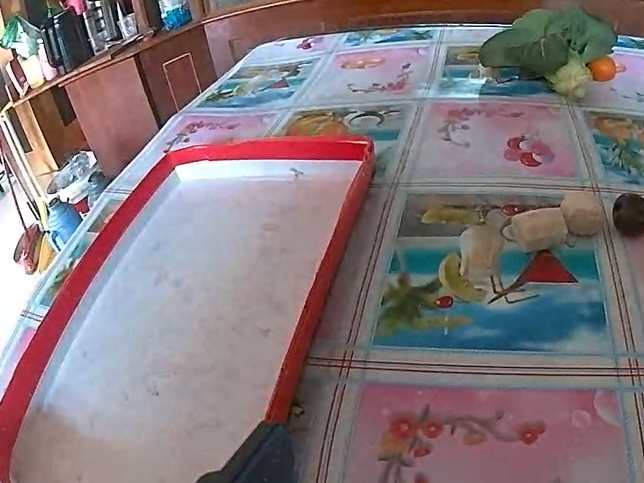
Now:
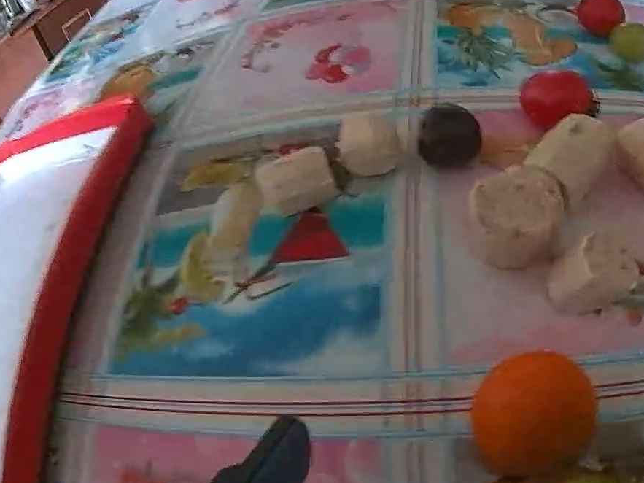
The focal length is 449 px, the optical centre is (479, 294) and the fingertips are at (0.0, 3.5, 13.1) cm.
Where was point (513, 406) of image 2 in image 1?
out of view
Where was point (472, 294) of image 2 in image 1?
out of view
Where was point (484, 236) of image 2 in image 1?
out of view
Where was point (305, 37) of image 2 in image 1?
[489, 125]
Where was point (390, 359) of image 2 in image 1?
[615, 345]
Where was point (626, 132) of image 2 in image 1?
out of view
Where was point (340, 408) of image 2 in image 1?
[588, 372]
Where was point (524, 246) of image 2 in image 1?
out of view
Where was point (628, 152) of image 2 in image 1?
out of view
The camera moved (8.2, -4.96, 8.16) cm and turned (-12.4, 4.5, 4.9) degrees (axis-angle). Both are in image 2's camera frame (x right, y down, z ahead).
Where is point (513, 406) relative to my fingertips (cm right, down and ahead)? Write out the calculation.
Same point in image 1: out of view, so can't triangulate
Estimated depth ≈ 11.0 cm
Right of the camera = (x - centre x) × depth / focal length = (513 - 479) × 11.0 / 449 = 0.8 cm
Down from the camera = (y - centre y) × depth / focal length = (406 - 294) × 11.0 / 449 = 2.7 cm
Offset = (right, down, depth) - fingertips = (0.8, 2.7, 11.0) - (0.0, 3.5, 13.1) = (0.8, -0.8, -2.1) cm
If I closed now, would that point be between the fingertips? maybe
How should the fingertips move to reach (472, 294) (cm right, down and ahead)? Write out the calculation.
Same point in image 1: out of view, so can't triangulate
Estimated depth ≈ 15.8 cm
Right of the camera = (x - centre x) × depth / focal length = (472 - 479) × 15.8 / 449 = -0.2 cm
Down from the camera = (y - centre y) × depth / focal length = (294 - 294) × 15.8 / 449 = 0.0 cm
Offset = (right, down, depth) - fingertips = (-0.2, 0.0, 15.8) - (0.0, 3.5, 13.1) = (-0.2, -3.5, 2.7) cm
If I closed now, would that point be between the fingertips? no
